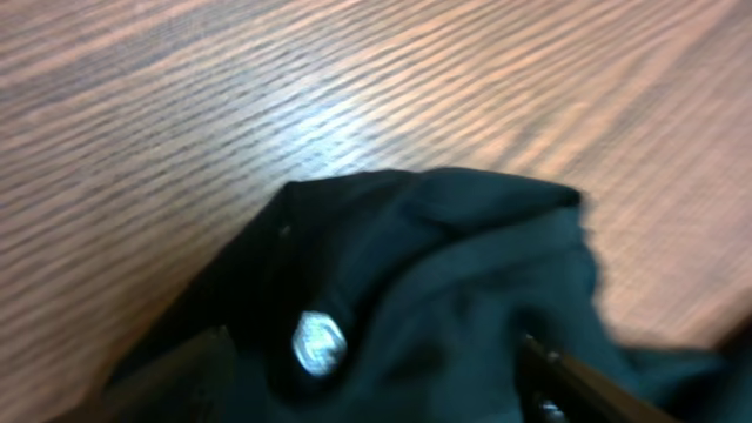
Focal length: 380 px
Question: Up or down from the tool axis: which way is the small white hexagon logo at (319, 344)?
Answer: down

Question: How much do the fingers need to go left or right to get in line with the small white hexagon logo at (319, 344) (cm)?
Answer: 1.9cm left

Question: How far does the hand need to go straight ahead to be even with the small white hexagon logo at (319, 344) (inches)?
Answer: about 1.0in

